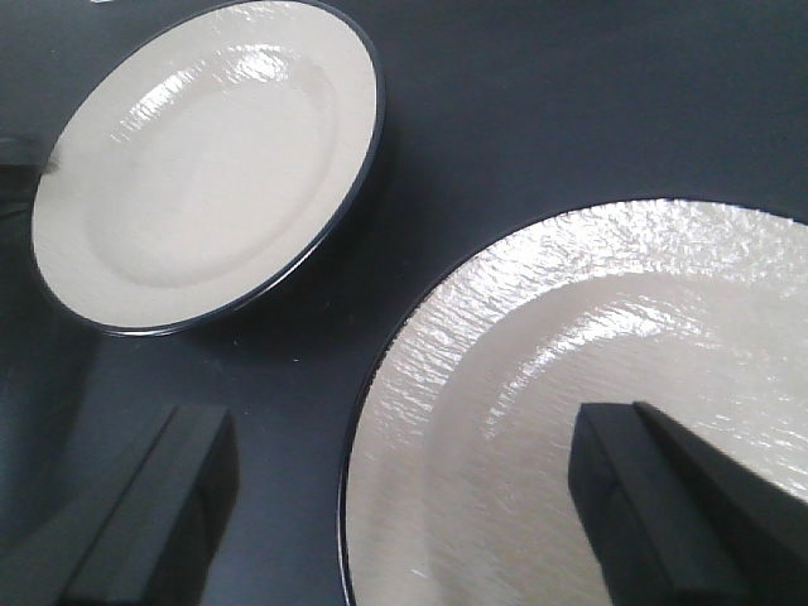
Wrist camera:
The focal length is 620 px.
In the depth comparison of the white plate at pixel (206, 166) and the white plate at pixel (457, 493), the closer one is the white plate at pixel (457, 493).
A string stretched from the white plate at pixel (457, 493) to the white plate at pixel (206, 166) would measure 22.7 centimetres.
